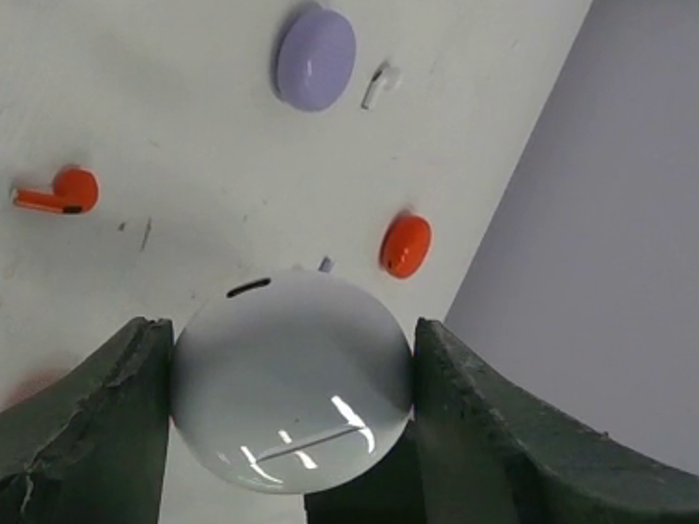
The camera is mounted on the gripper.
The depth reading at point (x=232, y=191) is 0.351m.
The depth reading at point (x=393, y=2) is 0.414m.
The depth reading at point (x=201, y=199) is 0.332m.
